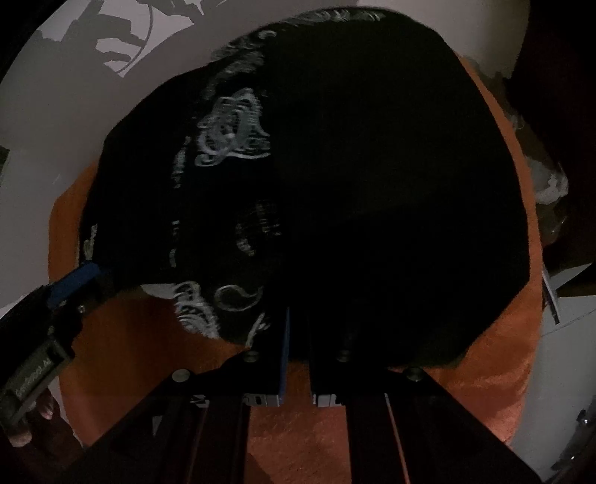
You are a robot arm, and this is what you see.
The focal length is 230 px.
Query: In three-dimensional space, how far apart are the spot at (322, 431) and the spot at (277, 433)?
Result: Roughly 4.3 cm.
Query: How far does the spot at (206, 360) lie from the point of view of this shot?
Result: Roughly 19.6 cm.
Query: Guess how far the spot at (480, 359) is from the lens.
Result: Roughly 12.3 cm.
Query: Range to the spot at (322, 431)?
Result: Roughly 15.3 cm.
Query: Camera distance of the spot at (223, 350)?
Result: Roughly 19.2 cm.
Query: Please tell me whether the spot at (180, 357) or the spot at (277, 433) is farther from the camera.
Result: The spot at (180, 357).
